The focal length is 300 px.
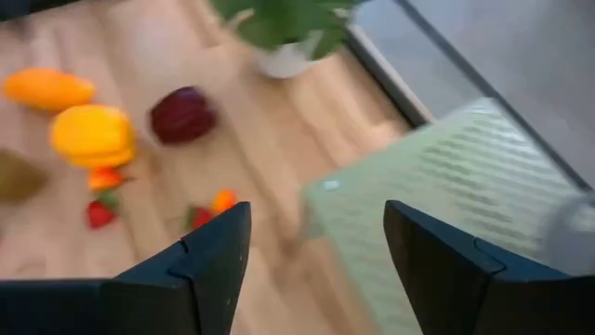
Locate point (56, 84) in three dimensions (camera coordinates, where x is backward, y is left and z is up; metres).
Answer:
(-0.396, 0.316, 0.107)

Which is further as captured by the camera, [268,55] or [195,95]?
[268,55]

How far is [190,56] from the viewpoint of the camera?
1.579 feet

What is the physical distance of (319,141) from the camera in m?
0.429

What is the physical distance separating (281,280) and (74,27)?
523 mm

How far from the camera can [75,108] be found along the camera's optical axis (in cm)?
35.8

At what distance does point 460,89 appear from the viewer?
1500mm

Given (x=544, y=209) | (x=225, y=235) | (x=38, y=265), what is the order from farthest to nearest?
(x=38, y=265) → (x=544, y=209) → (x=225, y=235)

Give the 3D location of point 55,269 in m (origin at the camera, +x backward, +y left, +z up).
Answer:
(-0.343, 0.275, -0.118)

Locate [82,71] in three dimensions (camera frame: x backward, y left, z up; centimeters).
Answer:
(-46.0, 32.7, 14.5)

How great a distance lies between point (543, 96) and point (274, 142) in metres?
1.669

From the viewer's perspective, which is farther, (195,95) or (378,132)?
(378,132)

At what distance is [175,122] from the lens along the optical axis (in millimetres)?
370

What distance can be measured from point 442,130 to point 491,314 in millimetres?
255

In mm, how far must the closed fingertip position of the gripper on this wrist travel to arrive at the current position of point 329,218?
138

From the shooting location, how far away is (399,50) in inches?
63.26

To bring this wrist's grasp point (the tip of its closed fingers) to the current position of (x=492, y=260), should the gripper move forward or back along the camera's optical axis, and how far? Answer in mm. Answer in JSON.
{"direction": "back", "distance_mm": 46}

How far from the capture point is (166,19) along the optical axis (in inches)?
20.20

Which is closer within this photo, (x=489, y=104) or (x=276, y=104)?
(x=489, y=104)

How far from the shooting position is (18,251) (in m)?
0.348

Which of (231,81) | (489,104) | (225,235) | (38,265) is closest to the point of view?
(225,235)

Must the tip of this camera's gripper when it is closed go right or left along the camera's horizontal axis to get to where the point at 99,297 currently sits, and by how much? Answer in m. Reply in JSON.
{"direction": "left", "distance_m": 0.034}

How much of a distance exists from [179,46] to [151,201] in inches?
10.33

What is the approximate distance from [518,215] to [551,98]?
167.8cm

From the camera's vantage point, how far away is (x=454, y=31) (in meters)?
1.669

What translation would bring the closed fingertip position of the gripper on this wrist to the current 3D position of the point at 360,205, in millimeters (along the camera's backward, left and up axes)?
(-141, -42, -14)

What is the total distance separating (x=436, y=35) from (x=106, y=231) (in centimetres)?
182.2
